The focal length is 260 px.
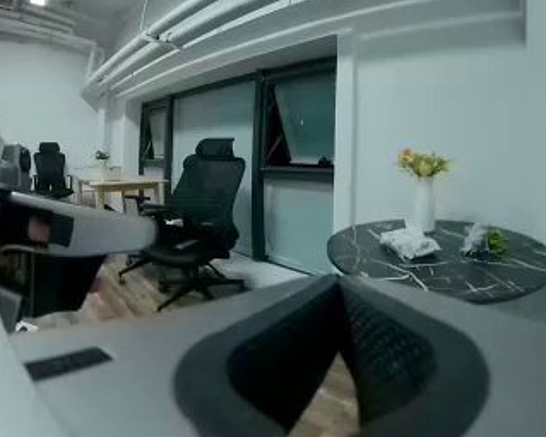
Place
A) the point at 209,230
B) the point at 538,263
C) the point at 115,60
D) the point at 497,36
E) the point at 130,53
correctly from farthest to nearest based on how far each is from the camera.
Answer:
the point at 115,60
the point at 130,53
the point at 209,230
the point at 497,36
the point at 538,263

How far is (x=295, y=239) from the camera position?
2.207 meters

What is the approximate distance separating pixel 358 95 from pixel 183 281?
1.728 metres

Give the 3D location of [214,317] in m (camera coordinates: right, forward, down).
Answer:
(-0.019, 0.086, 0.032)

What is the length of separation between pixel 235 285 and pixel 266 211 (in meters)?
0.683

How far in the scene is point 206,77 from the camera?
7.871 feet

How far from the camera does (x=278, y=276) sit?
2187 mm

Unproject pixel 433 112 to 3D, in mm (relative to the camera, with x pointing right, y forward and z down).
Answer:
(795, 1045, -514)

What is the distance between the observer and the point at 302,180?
6.733ft

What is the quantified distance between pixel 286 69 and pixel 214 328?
2170 millimetres

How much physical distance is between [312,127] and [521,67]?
1544 mm

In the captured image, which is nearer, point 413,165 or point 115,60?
point 413,165

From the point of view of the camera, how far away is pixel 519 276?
0.487 meters

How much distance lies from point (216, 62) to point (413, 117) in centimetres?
179.4

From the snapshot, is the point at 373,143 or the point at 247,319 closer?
the point at 247,319

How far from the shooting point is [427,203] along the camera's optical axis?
93.8 centimetres

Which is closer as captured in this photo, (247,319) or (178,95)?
(247,319)

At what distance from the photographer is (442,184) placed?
109.6cm

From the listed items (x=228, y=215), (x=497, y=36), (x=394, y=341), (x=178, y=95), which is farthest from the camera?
(x=178, y=95)

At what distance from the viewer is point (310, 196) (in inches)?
79.65

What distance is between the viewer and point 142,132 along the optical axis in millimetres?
3849

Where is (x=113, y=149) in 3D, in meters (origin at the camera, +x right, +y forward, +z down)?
(-2.586, 3.967, -0.954)

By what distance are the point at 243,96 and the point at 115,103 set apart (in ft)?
9.363
